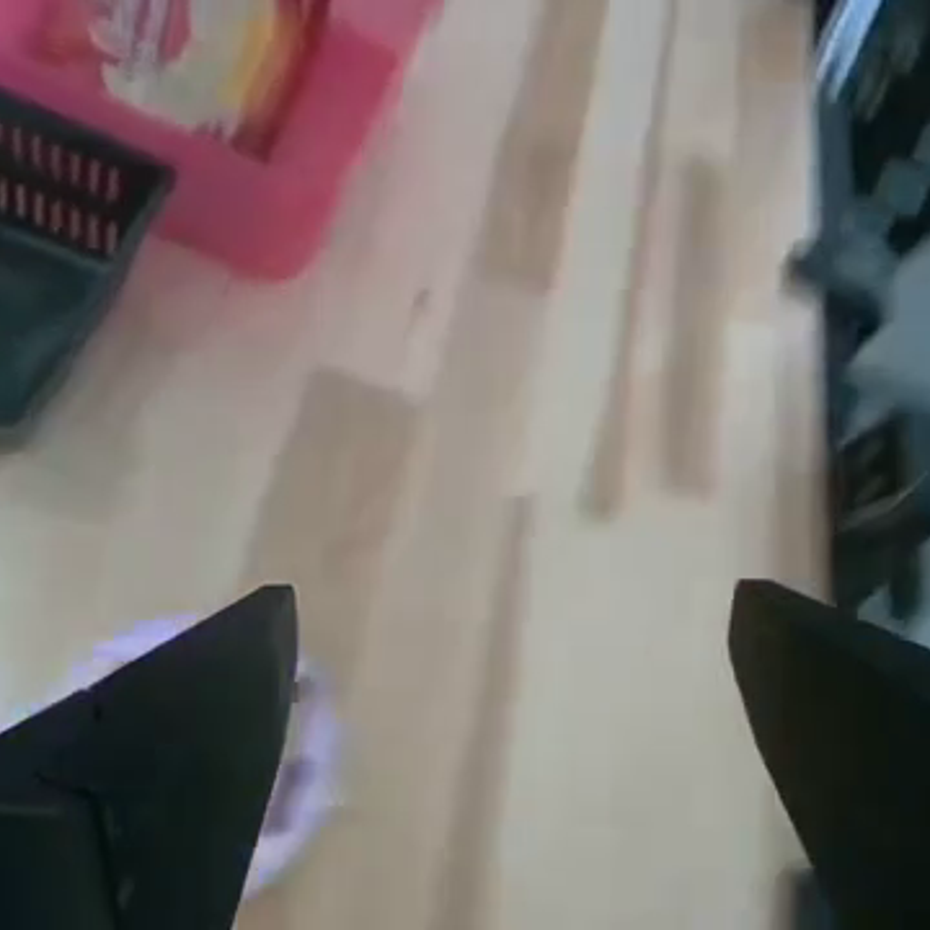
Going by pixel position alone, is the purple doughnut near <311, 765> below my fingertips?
Yes.
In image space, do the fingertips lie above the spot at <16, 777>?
Yes.
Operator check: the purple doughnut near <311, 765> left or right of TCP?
Pretty sure it's left.
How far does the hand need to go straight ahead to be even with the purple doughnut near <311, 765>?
Around 101 millimetres forward.
